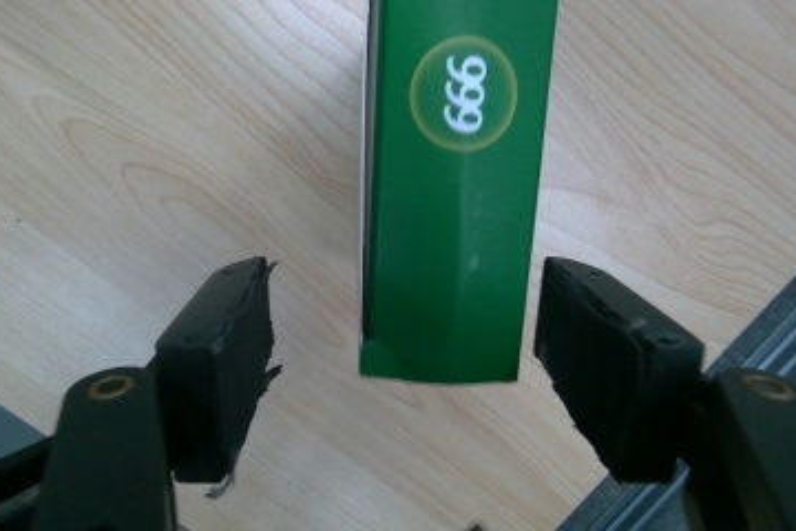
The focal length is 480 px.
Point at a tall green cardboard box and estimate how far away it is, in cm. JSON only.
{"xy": [458, 51], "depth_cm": 7.0}
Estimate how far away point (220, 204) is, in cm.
21.2
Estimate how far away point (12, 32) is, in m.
0.20
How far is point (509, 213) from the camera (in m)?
0.07
